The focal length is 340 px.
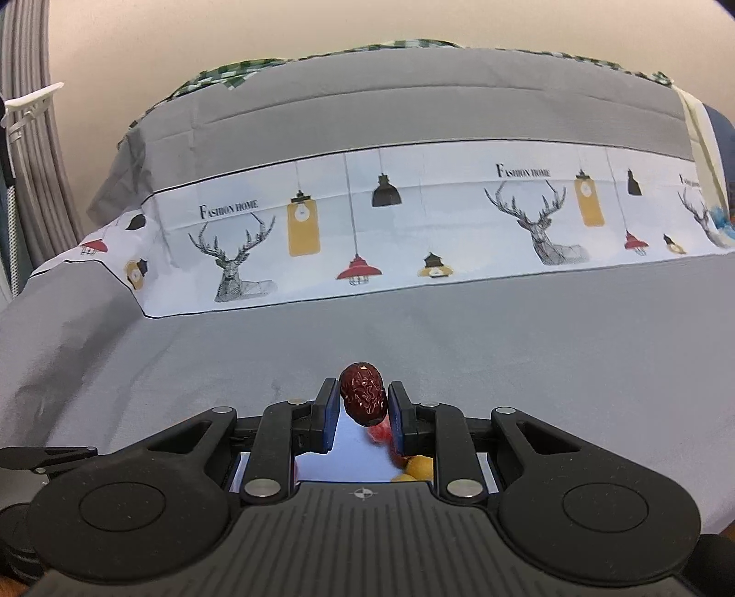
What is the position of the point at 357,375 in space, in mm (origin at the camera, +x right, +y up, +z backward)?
(-3, -28, -139)

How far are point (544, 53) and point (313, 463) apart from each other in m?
0.944

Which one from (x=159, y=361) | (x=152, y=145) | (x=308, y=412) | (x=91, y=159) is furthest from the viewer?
(x=91, y=159)

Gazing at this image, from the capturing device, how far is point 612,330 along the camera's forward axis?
400mm

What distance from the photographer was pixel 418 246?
2.084 feet

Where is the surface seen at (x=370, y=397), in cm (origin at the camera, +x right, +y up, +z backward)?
(0.2, -3.6, -13.4)

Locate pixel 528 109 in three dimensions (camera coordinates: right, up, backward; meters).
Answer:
(0.355, 0.429, -0.596)

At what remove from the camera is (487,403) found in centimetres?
34.4

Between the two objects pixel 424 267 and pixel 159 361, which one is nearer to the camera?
pixel 159 361

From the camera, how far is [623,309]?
0.434 metres

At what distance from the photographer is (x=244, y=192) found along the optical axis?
2.134 feet

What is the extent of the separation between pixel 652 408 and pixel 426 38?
886 mm

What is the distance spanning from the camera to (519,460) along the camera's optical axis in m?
0.064

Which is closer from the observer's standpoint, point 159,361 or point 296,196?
point 159,361

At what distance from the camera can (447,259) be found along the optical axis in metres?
0.620

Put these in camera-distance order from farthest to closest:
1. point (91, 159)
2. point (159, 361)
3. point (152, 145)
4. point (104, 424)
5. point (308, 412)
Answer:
point (91, 159) → point (152, 145) → point (159, 361) → point (104, 424) → point (308, 412)

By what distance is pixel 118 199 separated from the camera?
0.711m

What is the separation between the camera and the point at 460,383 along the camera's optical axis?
0.375 meters

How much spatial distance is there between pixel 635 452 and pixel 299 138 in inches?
29.09

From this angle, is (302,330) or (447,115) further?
(447,115)

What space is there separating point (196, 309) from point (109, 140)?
686 mm

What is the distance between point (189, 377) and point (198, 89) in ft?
2.064

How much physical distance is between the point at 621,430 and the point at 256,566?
0.378 metres
